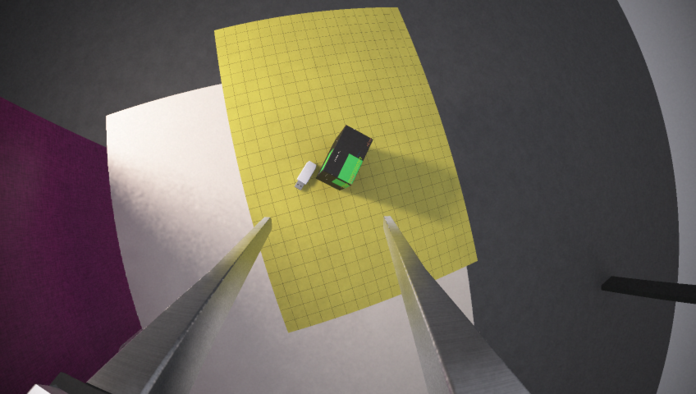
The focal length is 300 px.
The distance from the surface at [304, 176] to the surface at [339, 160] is 8.7 cm.
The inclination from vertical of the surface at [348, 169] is 90°.
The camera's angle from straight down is 14°.
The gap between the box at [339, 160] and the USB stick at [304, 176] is 0.7 cm.
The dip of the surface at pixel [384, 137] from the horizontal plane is 0°.
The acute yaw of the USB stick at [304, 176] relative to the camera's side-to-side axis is 60°.
